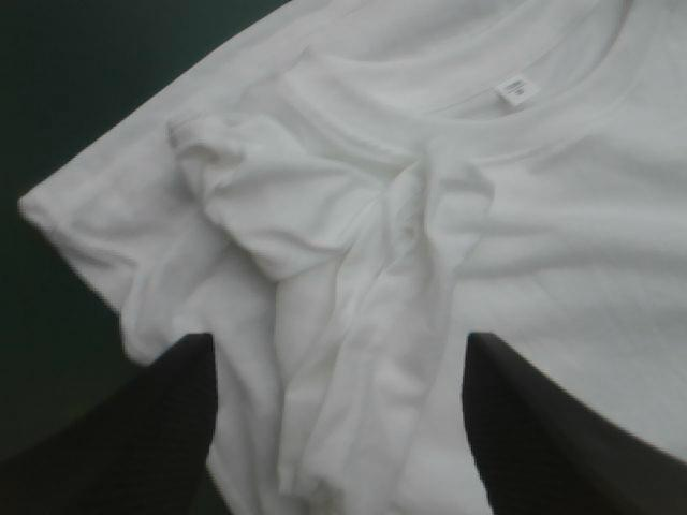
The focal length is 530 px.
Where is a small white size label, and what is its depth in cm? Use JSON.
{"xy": [516, 90], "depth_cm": 24.8}
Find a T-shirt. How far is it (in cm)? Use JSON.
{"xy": [423, 201], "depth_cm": 23.1}
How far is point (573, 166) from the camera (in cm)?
24.6
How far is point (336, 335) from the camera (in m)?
0.22
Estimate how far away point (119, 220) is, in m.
0.23
